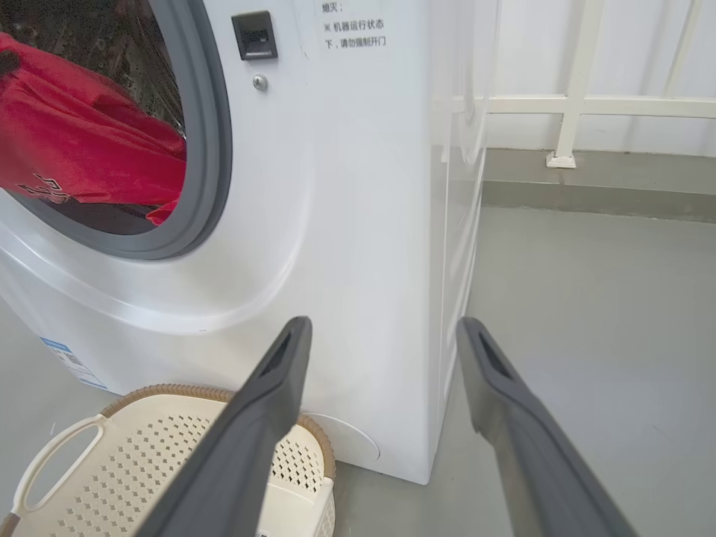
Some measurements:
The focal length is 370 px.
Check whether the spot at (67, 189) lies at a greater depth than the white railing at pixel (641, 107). no
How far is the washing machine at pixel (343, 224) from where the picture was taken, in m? approximately 0.234 metres
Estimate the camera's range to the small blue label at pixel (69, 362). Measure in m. approximately 0.576 metres
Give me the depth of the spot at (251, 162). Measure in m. approximately 0.256 metres
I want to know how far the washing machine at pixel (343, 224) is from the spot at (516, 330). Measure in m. approximately 0.515 metres
